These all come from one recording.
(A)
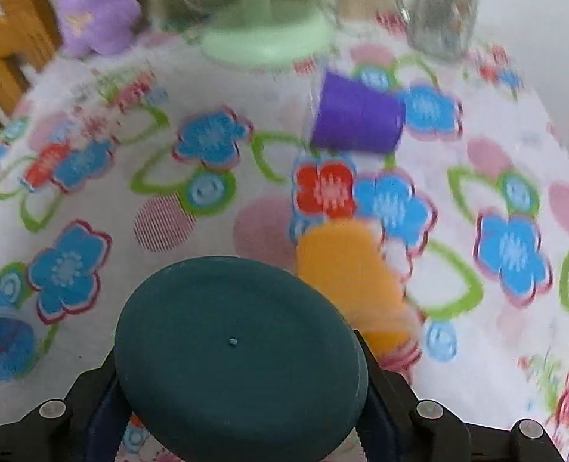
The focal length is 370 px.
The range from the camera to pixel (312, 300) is 8.5 cm.
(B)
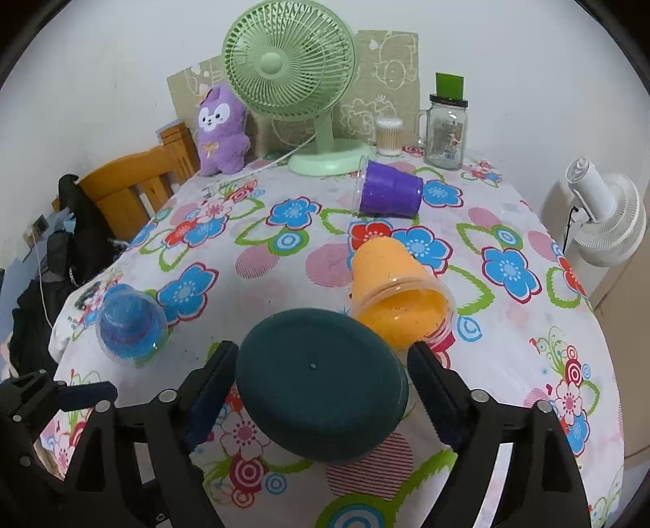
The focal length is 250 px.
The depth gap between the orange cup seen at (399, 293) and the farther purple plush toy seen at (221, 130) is 27.5 cm.
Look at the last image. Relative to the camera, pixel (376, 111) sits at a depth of 45.7 cm.
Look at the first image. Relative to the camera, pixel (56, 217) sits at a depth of 29.9 cm.
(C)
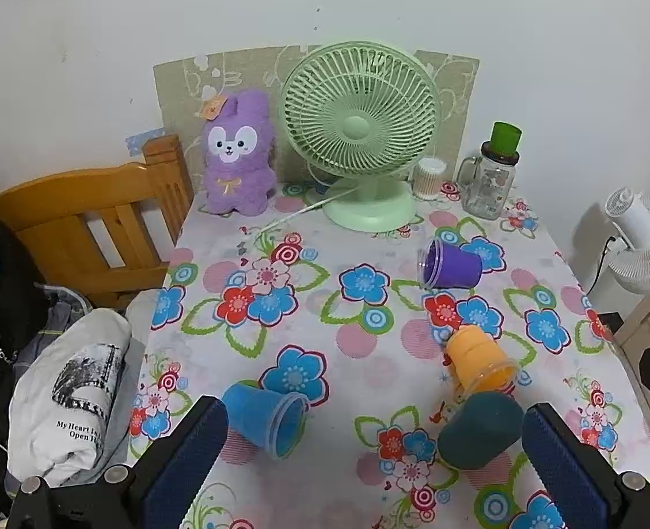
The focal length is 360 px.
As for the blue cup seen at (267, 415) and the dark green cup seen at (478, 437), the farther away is the blue cup.
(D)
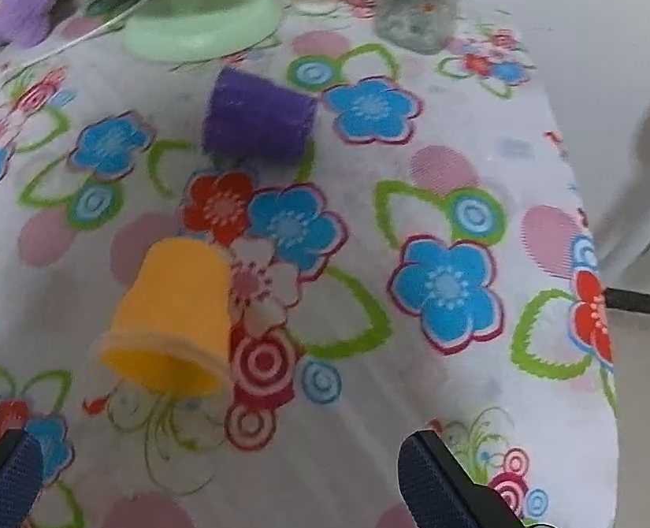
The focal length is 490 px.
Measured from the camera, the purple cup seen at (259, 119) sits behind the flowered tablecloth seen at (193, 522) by 8.8 cm.
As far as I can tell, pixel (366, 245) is 32.7 cm from the camera.
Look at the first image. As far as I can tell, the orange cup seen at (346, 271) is 19.6 cm from the camera.
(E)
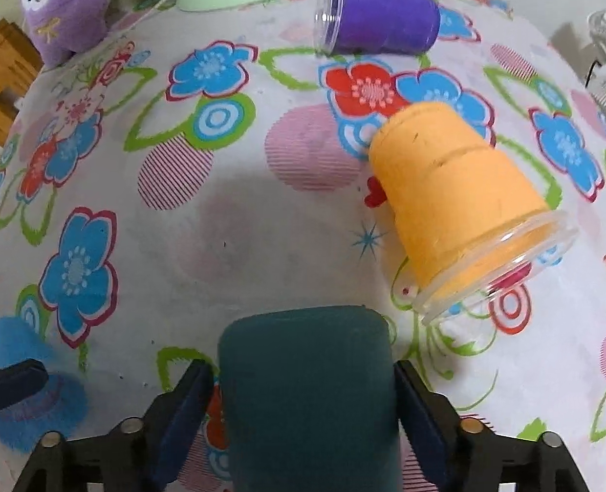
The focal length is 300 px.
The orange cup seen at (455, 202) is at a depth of 8.8 cm.
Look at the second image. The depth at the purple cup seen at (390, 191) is 27.0 cm.
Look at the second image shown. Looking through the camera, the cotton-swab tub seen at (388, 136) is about 42.9 cm away.
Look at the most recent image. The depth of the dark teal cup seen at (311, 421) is 8.2 cm.
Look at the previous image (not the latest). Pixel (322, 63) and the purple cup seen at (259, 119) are 15.4 cm apart.
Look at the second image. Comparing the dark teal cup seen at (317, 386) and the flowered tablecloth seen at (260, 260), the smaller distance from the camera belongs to the dark teal cup.
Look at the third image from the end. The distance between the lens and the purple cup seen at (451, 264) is 47.3 cm.
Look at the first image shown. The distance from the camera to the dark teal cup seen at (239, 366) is 7.1 cm.
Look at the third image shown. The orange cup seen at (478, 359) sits 35.6 cm from the camera.
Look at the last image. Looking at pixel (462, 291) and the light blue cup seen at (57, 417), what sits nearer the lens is pixel (462, 291).
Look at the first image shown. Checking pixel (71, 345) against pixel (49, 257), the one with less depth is pixel (71, 345).
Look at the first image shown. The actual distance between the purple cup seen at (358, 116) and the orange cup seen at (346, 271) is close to 13.9 cm.
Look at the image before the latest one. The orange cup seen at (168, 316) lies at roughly 22.1 cm from the camera.
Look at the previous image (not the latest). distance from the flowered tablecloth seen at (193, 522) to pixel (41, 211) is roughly 26.4 cm
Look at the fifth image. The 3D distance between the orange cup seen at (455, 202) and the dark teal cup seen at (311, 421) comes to 8.4 cm.
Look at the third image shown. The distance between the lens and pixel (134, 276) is 82.6 cm.
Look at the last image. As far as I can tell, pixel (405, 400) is 9.0 cm from the camera.
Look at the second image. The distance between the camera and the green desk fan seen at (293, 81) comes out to 26.5 cm.
